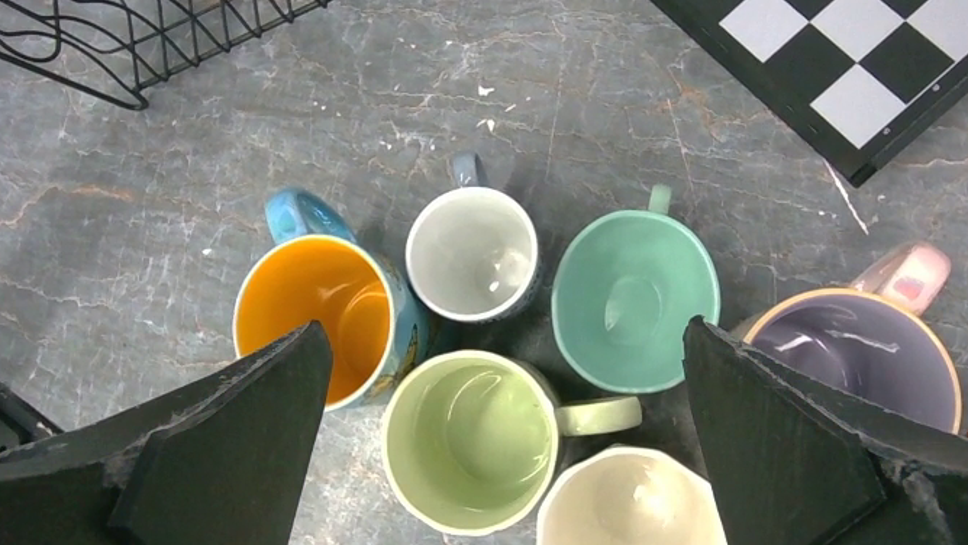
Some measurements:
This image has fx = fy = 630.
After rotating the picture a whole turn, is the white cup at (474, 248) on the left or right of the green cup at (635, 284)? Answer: left
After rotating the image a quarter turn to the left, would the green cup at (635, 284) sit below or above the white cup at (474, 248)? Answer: above
